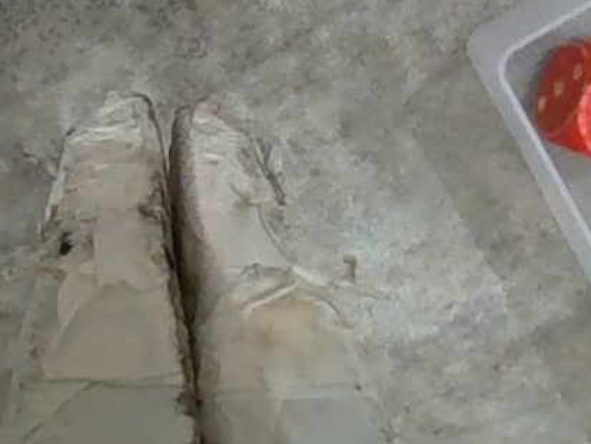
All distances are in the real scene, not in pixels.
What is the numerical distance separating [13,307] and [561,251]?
28.9 centimetres

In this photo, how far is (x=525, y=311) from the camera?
0.528 m

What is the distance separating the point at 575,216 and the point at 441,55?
9.9cm

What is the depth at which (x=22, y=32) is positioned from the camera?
0.433 metres

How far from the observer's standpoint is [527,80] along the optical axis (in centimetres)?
48.2

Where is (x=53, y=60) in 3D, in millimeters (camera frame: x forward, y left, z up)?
(440, 120, 80)

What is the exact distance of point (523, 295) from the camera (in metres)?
0.525

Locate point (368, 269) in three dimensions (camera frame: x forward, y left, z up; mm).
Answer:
(506, -35, -25)

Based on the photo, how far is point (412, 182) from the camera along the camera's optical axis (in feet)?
1.619

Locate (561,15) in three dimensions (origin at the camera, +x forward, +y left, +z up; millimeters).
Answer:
(458, -118, 96)

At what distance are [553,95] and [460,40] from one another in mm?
50

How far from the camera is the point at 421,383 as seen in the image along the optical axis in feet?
1.747

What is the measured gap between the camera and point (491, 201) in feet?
1.655

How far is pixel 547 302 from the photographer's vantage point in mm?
529

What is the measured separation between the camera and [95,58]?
44.4 cm
